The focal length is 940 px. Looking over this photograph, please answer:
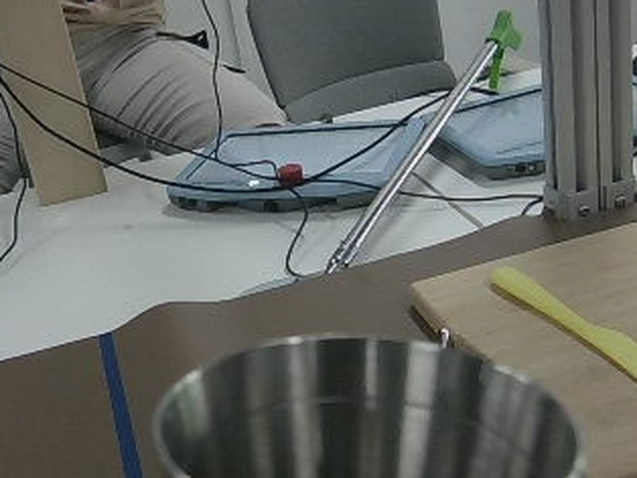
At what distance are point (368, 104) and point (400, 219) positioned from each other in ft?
3.190

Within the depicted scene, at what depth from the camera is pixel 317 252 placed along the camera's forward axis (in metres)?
1.012

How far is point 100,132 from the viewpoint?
162.1 cm

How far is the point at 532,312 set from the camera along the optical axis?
60.8cm

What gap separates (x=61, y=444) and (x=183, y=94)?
0.990 m

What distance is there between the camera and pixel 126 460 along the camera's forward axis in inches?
21.80

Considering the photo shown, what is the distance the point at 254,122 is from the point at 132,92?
0.784 ft

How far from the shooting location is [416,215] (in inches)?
41.77

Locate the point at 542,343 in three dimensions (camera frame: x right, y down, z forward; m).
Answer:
(0.134, 0.063, 0.576)

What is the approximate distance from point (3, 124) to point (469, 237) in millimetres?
966

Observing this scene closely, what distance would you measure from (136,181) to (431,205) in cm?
44.2

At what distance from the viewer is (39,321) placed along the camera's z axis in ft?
3.162

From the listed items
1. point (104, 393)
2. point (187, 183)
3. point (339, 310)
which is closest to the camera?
point (104, 393)

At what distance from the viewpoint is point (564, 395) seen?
20.77 inches

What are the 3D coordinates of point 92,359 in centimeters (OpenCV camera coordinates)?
(-16.1, 8.6, 66.4)

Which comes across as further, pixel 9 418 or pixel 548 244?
pixel 548 244

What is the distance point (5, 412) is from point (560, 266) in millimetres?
389

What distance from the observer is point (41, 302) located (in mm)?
1002

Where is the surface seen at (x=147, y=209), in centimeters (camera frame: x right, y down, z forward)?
(-22.1, -3.8, 120.4)

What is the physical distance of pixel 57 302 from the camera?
3.270ft

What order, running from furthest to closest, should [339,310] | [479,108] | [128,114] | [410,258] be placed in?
1. [128,114]
2. [479,108]
3. [410,258]
4. [339,310]

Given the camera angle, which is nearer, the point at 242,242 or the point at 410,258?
the point at 410,258
